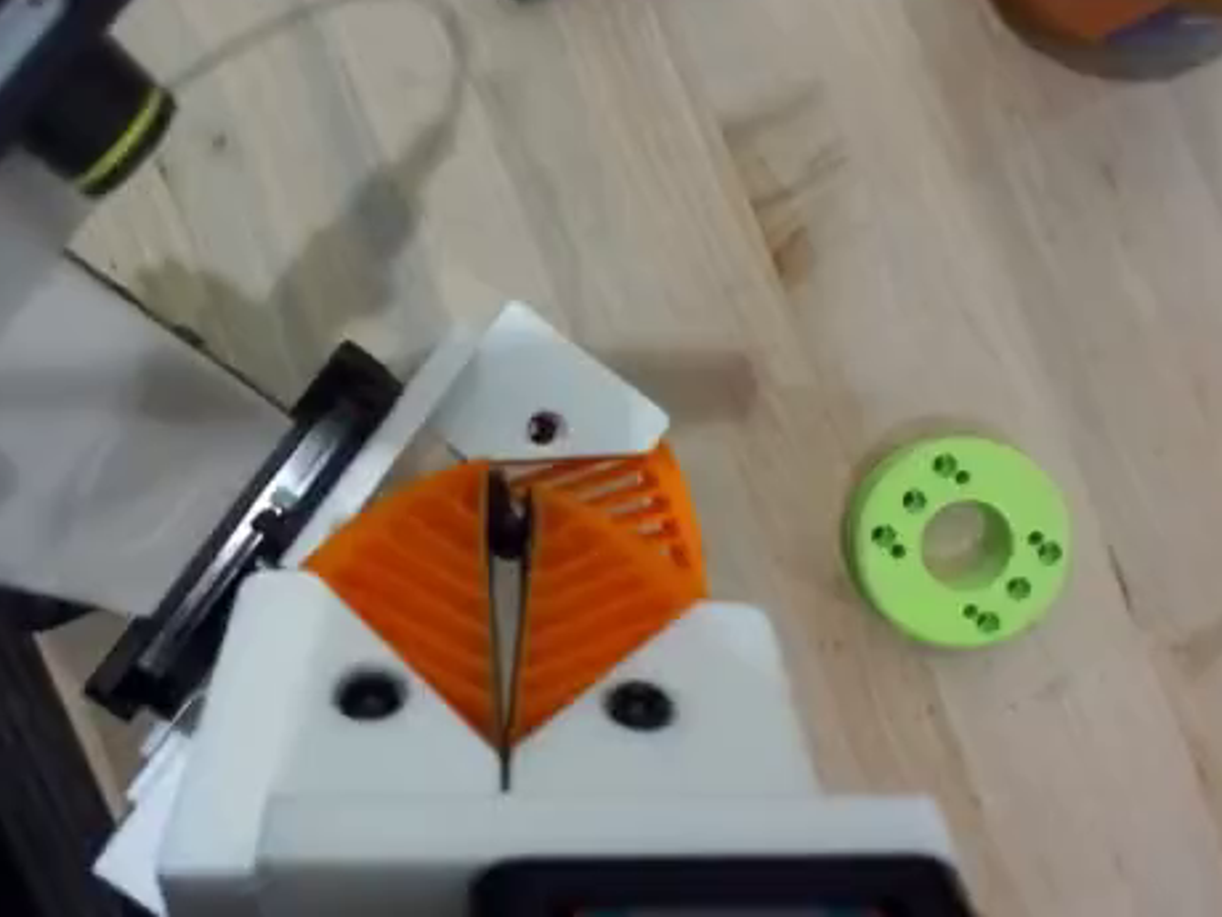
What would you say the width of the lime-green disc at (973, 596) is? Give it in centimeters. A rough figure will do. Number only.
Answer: 9
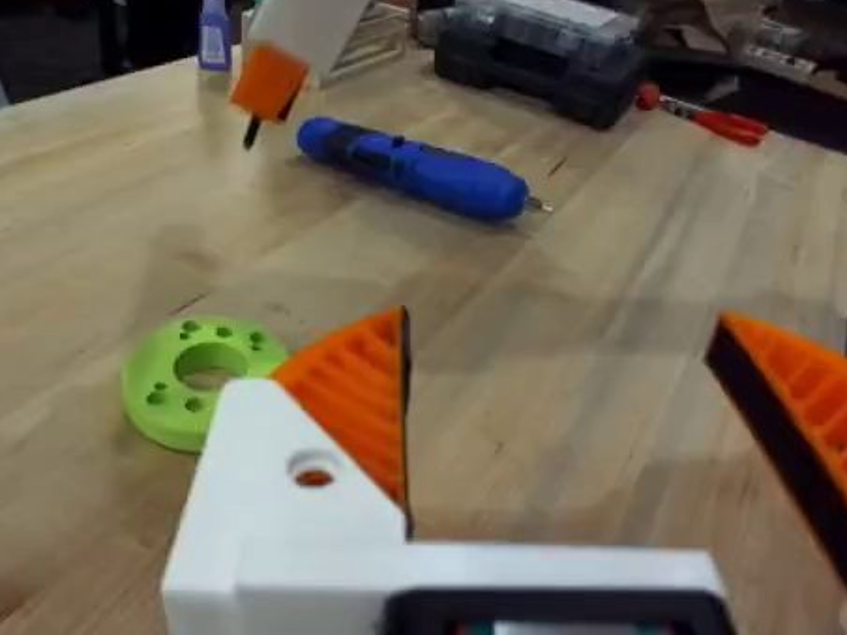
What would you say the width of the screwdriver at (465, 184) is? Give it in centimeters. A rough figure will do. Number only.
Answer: 4
